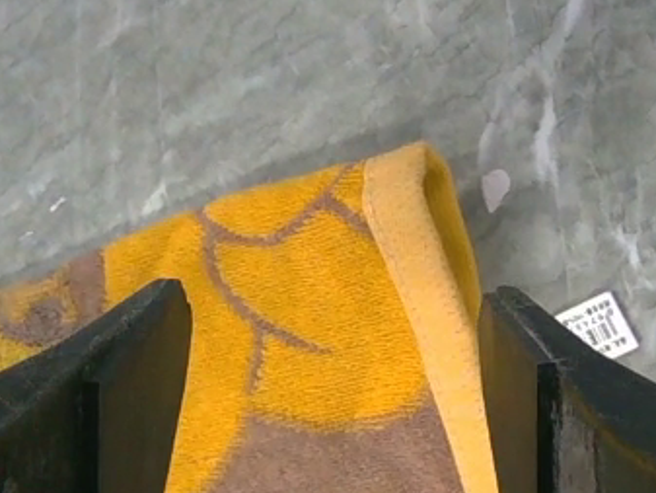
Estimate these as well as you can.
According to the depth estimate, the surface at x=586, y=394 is 3.5 inches from the camera.
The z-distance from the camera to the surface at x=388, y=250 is 8.2 inches.
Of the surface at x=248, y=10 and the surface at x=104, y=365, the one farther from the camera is the surface at x=248, y=10.
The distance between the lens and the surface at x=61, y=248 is 11.1 inches.
